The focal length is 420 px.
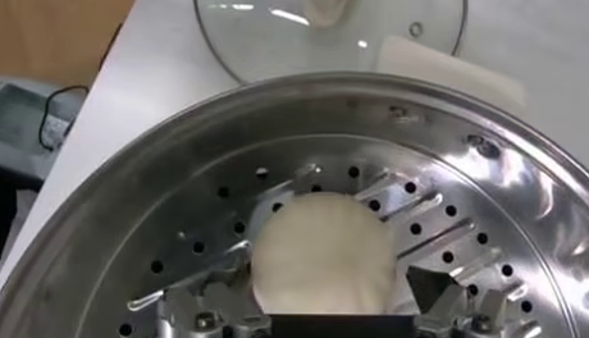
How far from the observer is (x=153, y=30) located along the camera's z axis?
16.78 inches

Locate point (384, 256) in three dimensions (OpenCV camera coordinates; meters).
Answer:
(0.044, 0.043, 0.204)

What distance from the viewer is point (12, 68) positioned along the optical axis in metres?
1.17

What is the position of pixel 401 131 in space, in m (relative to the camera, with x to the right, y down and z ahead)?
(0.059, -0.021, 0.228)

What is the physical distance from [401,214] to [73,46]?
1.21 meters

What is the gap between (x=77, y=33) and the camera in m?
1.19

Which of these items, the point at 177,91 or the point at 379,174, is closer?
the point at 379,174

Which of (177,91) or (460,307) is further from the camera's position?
(177,91)

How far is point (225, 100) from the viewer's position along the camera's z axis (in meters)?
0.19

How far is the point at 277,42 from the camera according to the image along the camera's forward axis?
1.384 ft

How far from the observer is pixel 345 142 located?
248 mm

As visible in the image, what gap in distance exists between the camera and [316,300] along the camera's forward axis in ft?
0.63

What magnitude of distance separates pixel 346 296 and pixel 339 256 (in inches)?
0.72

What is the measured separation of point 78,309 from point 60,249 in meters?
0.06

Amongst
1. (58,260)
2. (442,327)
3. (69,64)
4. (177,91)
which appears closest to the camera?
(442,327)

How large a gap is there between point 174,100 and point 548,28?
1.311ft

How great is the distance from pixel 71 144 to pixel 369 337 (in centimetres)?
35.7

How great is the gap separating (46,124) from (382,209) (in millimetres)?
953

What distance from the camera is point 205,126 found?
0.19 m

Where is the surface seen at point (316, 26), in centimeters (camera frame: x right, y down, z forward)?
(2.2, -13.6, 40.2)

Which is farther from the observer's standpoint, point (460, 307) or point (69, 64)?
point (69, 64)

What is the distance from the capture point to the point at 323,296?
7.57 inches

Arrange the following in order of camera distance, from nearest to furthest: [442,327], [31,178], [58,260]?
[442,327] < [58,260] < [31,178]
